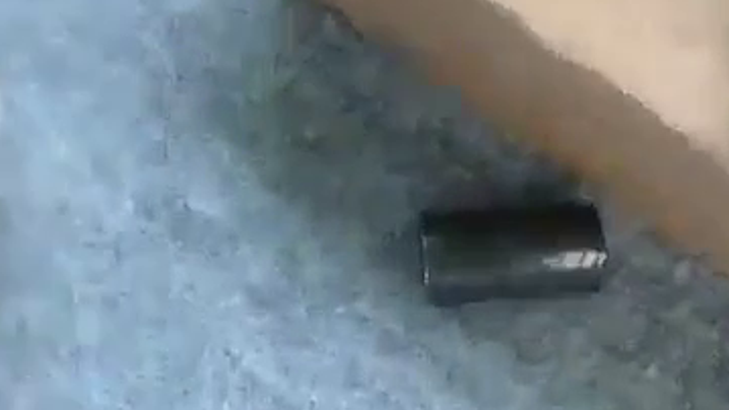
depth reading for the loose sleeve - 18.3 centimetres.
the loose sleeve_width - 2.0 centimetres.
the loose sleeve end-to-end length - 3.7 centimetres.
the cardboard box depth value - 16.5 centimetres.
